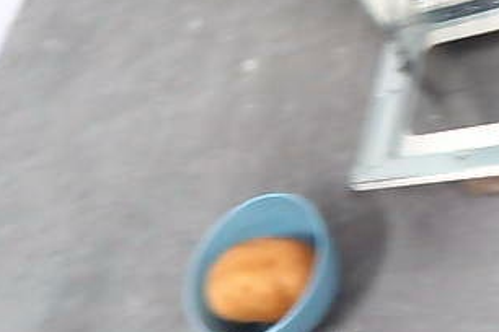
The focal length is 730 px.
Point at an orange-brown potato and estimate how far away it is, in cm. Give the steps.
Position in the image: (256, 280)
Edge pixels: (260, 238), (260, 321)
Span in the image = 321 - 238 = 83 px
Actual span ~ 5.9 cm
Depth = focal length * actual span / span in the image = 730 * 5.9 / 83 = 51.9 cm
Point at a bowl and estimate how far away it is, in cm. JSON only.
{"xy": [282, 215], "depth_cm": 55.2}
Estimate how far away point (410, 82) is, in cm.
59.5
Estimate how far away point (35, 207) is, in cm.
80.4
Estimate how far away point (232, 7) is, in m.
0.797
